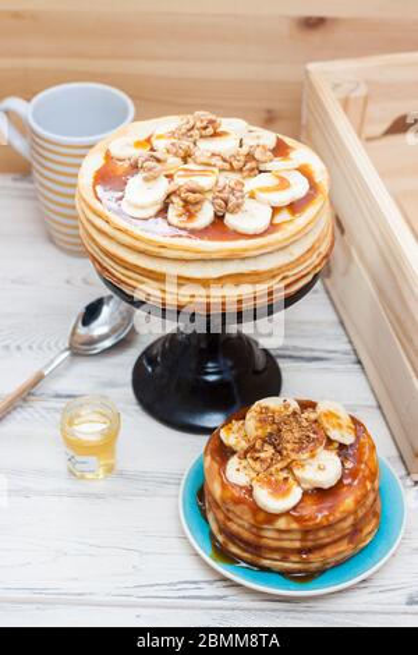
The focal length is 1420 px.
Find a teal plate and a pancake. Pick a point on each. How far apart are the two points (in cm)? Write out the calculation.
Teal plate: at (280, 581), depth ≈ 99.1 cm
Pancake: at (216, 239), depth ≈ 100.4 cm
Gap in the image plane ≈ 24.4 cm
Depth gap = 100.4 − 99.1 = 1.3 cm
Distance = √(gap in the image plane² + depth gap²) = √(24.4² + 1.3²) = 24.4 cm
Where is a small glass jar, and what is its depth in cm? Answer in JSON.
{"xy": [91, 435], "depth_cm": 105.9}
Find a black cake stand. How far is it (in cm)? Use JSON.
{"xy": [204, 371], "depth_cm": 113.7}
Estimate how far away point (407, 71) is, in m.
1.27
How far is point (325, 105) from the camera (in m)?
1.22
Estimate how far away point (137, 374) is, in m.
1.17
